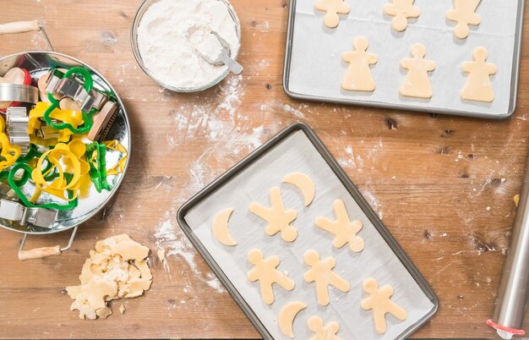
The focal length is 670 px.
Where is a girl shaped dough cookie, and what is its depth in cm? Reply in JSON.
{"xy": [417, 74], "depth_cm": 101.3}
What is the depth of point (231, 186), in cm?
101.4
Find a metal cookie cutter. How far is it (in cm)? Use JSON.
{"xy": [75, 91], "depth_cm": 94.7}
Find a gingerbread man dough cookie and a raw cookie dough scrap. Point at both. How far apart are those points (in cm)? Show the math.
Gingerbread man dough cookie: pixel (323, 276), depth: about 100.8 cm
Raw cookie dough scrap: pixel (111, 276), depth: about 101.7 cm
Offset in the image plane: about 31.9 cm
Depth offset = 101.7 - 100.8 = 0.9 cm
Total distance = sqrt(offset in the image plane^2 + depth offset^2) = sqrt(31.9^2 + 0.9^2) = 31.9 cm
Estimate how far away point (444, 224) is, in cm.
103.4
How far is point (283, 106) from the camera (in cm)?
103.0
